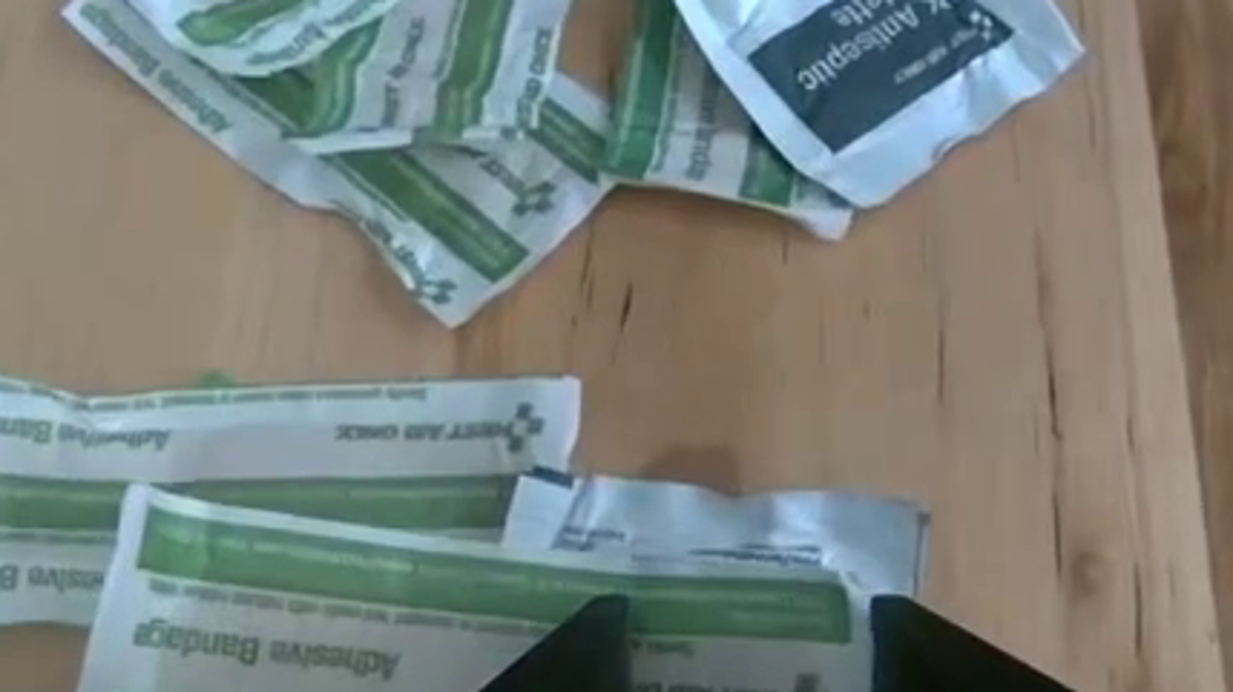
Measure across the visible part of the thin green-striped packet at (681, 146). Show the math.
Real size ≈ 2.0 cm
Edge pixels: (632, 186), (737, 101)
Apparent size = √((737 − 632)² + (186 − 101)²) = 135 px
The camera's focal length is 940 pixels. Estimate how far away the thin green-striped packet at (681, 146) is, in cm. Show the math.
Distance = focal length × real size / apparent size = 940 × 2.0 / 135 = 13.9 cm
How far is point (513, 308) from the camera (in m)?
0.13
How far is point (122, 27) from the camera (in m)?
0.14
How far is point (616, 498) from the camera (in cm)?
11.8
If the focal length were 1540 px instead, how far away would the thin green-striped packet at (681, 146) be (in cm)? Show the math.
Distance = focal length × real size / apparent size = 1540 × 2.0 / 135 = 22.8 cm
